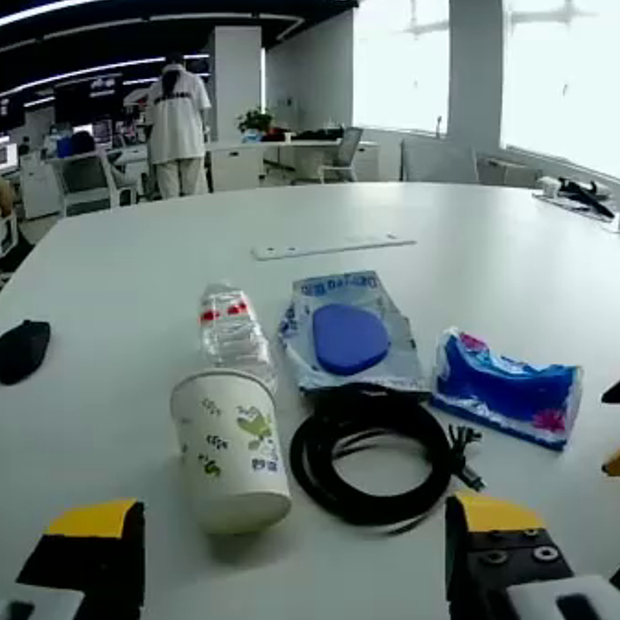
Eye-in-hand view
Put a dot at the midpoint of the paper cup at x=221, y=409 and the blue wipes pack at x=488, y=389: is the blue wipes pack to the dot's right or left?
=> right
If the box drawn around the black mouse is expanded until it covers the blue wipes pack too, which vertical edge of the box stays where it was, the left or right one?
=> left
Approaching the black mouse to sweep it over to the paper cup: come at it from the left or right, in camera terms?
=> left
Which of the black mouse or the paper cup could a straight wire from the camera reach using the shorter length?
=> the paper cup
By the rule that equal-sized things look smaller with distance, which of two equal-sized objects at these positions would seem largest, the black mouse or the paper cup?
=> the paper cup
